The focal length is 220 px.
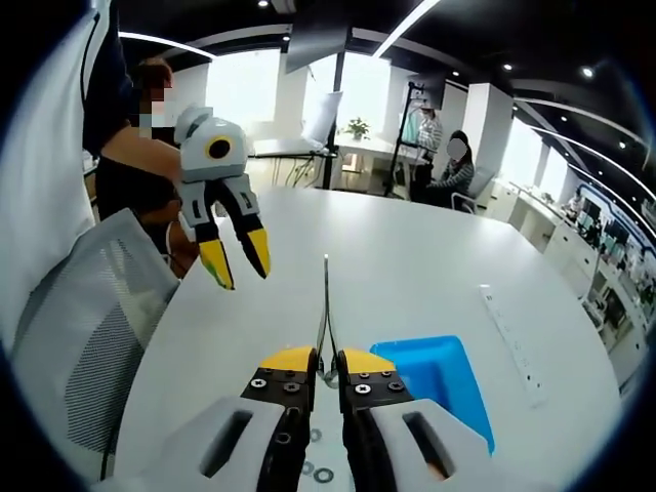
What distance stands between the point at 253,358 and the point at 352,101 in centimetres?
429.4

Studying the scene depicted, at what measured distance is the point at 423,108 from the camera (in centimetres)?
143.2

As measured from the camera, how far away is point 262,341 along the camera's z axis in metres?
0.252

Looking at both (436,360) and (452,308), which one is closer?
(436,360)

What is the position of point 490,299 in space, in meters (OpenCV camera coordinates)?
(0.339, 0.103, 0.353)

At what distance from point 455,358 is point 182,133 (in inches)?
15.93

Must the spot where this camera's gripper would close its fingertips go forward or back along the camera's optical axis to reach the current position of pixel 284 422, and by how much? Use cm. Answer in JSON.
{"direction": "back", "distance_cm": 7.8}

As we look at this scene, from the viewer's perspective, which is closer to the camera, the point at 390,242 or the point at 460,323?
the point at 460,323

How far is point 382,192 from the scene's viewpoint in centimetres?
251.4

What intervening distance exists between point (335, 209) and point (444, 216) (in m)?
0.399

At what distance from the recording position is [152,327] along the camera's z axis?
0.233 metres

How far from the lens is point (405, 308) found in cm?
32.7

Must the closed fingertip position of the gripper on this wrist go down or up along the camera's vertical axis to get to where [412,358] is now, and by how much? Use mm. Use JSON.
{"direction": "down", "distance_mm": 71}

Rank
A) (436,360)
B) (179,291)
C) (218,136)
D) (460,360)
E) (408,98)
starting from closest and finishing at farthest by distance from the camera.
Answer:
(218,136), (460,360), (436,360), (179,291), (408,98)

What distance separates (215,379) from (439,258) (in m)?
0.486

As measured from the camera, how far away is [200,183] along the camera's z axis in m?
0.200

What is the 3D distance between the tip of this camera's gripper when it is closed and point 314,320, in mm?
172

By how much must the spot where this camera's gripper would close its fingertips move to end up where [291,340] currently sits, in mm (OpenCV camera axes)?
(-52, 54, 135)

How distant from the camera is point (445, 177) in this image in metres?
1.936

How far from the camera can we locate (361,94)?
326.4 centimetres

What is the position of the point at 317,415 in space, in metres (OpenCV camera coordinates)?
(-0.012, 0.176, 0.183)

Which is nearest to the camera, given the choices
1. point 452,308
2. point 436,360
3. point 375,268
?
point 436,360

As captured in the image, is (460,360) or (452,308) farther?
(452,308)

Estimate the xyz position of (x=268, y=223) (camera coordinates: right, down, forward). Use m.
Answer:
(-0.143, -0.064, 0.496)

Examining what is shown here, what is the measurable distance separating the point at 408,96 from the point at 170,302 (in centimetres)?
202.3

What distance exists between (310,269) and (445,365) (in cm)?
27.0

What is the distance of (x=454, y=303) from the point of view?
342 millimetres
